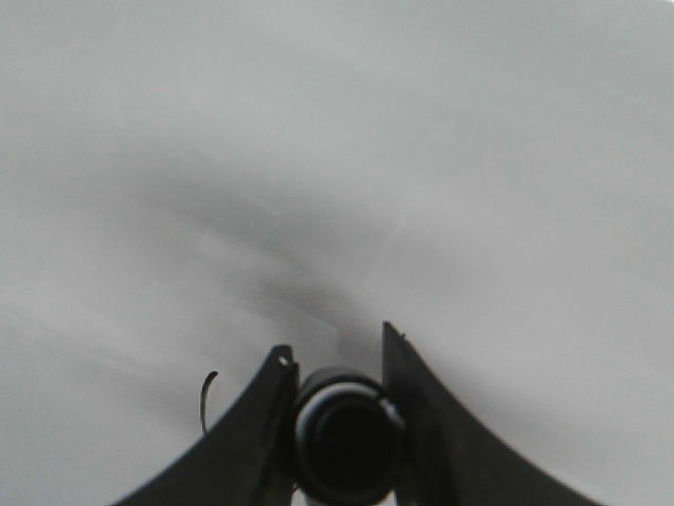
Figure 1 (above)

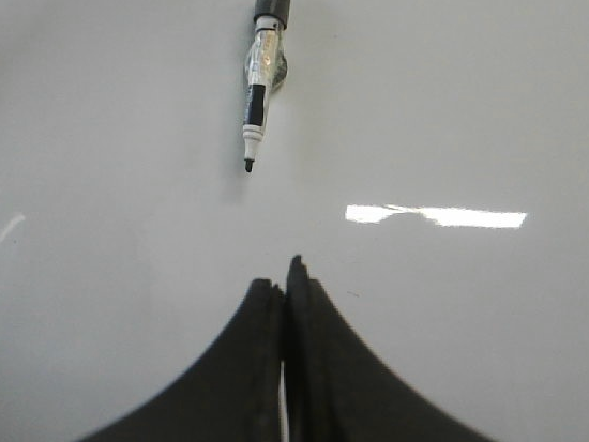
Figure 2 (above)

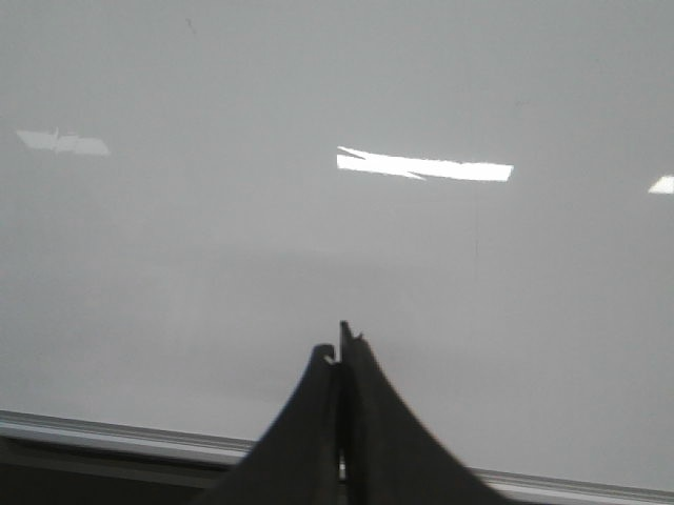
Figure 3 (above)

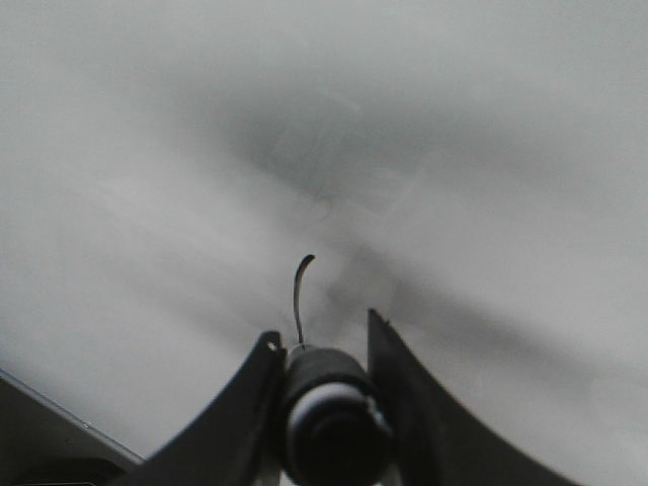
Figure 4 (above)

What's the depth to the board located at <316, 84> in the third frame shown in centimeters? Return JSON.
{"result_cm": 34.7}
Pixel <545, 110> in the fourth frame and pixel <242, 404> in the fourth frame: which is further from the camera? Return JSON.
{"result": "pixel <545, 110> in the fourth frame"}
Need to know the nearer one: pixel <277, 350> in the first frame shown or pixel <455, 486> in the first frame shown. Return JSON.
{"result": "pixel <455, 486> in the first frame shown"}
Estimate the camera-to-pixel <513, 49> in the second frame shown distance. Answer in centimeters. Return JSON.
{"result_cm": 35.7}
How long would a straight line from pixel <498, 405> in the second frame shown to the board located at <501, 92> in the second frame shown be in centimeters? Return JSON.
{"result_cm": 20.7}
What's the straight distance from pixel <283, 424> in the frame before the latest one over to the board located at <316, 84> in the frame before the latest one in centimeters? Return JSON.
{"result_cm": 29.8}
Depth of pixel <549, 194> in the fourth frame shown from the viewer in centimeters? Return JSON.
{"result_cm": 16.3}
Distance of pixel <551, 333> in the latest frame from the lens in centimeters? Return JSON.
{"result_cm": 17.7}
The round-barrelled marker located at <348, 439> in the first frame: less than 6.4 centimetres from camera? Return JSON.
{"result": false}
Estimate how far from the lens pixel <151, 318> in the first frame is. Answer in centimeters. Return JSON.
{"result_cm": 20.3}
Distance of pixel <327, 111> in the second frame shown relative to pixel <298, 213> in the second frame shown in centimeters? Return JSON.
{"result_cm": 7.3}
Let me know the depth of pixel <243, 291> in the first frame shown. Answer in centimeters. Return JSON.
{"result_cm": 19.2}
